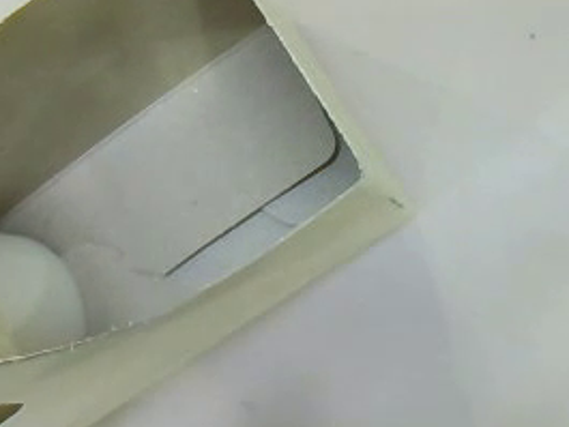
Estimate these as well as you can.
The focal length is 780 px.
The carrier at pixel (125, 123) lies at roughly 11 inches from the camera.
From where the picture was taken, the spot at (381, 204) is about 8 inches away.
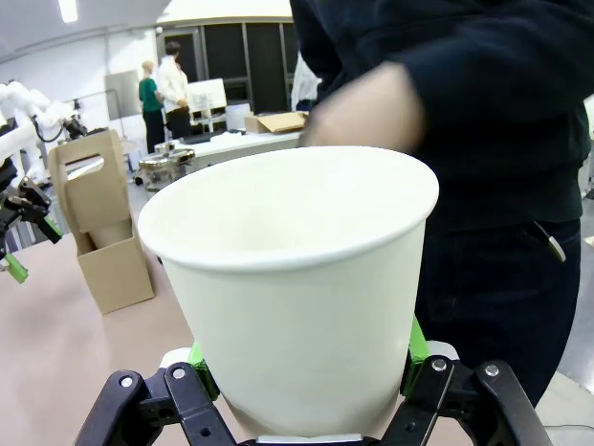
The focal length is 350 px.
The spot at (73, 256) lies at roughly 23 inches from the camera.
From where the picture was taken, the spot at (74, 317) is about 16 inches away.
